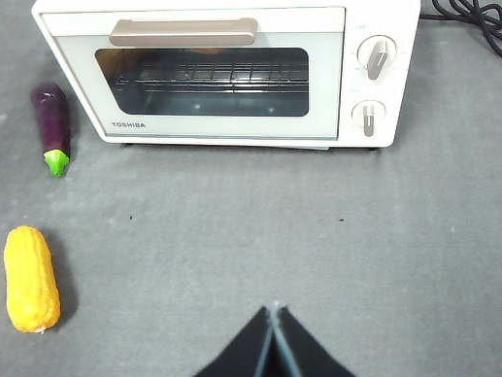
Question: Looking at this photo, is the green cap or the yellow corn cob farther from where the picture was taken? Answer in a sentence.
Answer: The green cap is the more distant one.

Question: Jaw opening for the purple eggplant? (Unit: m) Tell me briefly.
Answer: 0.038 meters or so.

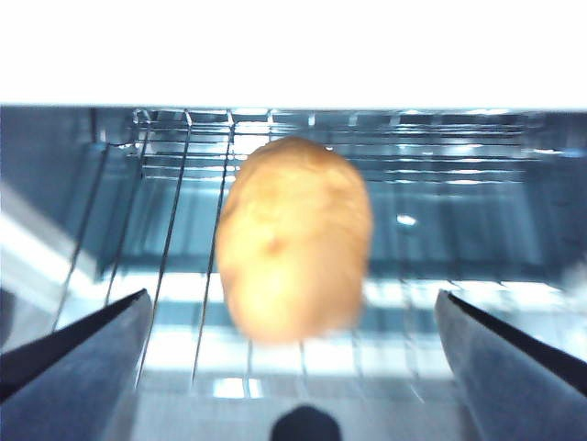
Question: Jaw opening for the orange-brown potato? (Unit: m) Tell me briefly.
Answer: 0.061 meters or so.

